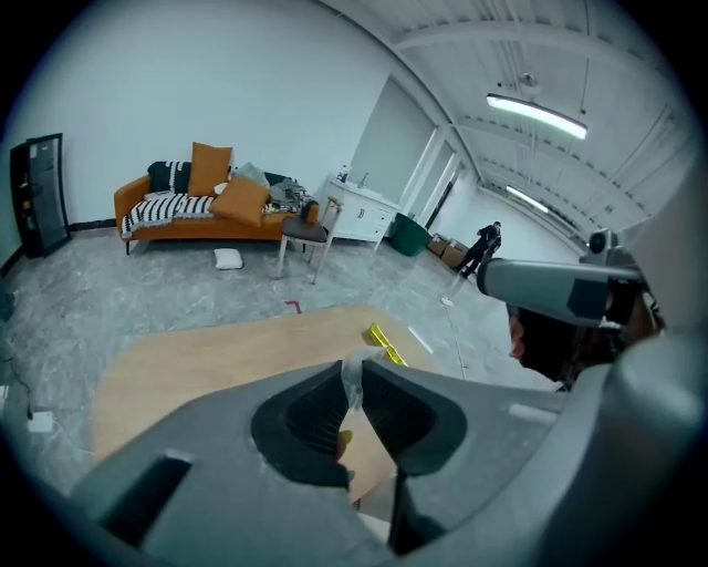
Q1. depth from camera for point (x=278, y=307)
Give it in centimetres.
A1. 107.5cm

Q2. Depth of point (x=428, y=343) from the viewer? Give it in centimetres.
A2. 133.9cm

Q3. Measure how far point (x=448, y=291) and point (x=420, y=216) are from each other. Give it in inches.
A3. 87.9in

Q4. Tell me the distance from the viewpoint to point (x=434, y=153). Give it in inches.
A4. 103.8in

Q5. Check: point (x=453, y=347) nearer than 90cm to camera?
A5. No

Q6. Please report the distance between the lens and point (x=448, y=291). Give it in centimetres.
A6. 254.6cm

